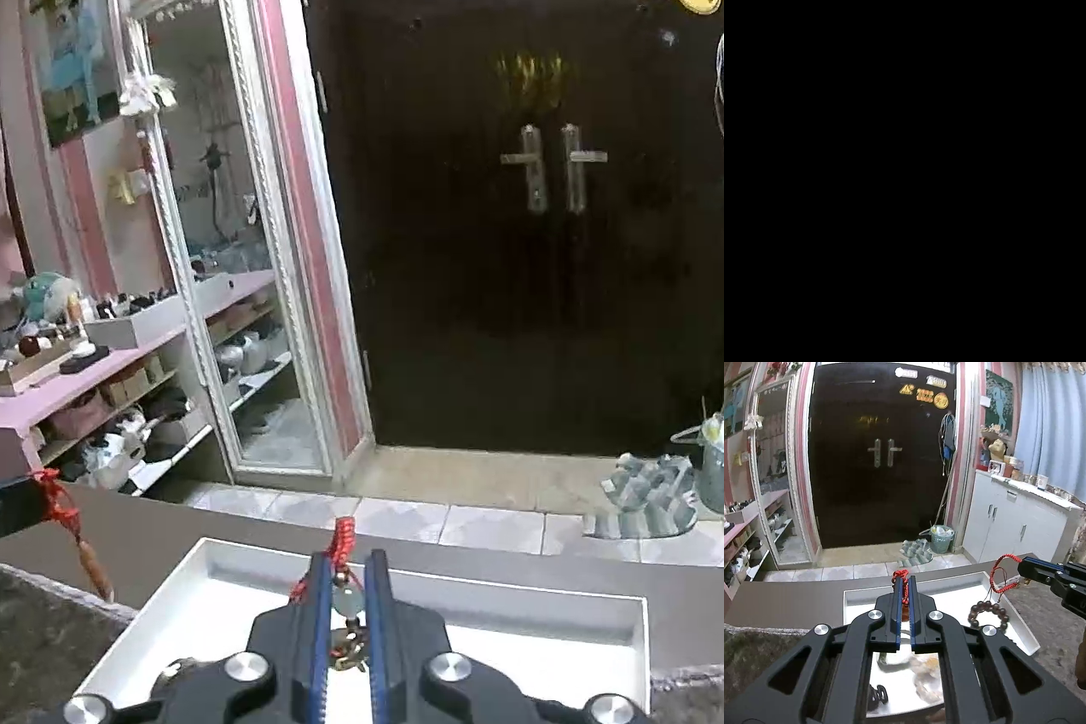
As far as I can tell, the tray seen at x=555, y=611 is 0.29 metres from the camera.
The direct distance between the tray seen at x=555, y=611 and the spot at pixel x=392, y=394 works out to 1.66 metres.
The spot at pixel x=142, y=250 lies at roughly 1.67 metres from the camera.
The distance from the camera to the spot at pixel x=28, y=423 is 1.08 metres.
The spot at pixel x=518, y=609 sits 0.30 metres from the camera.
The distance between the camera and the spot at pixel x=284, y=182 comes out to 1.46 metres.
